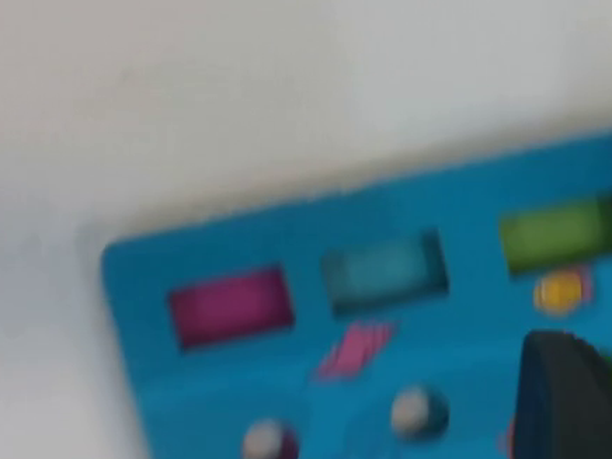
Tell me the distance between the camera and the point at x=143, y=284. [mm] 196 mm
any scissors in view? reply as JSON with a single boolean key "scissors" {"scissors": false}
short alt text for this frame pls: Blurry blue board with colored slots on a pale surface
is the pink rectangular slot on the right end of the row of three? No, it's on the left end.
If I drew a straight line from the blue board located at x=313, y=407 to the point at x=96, y=434, how long would it be (mm)? 54 mm
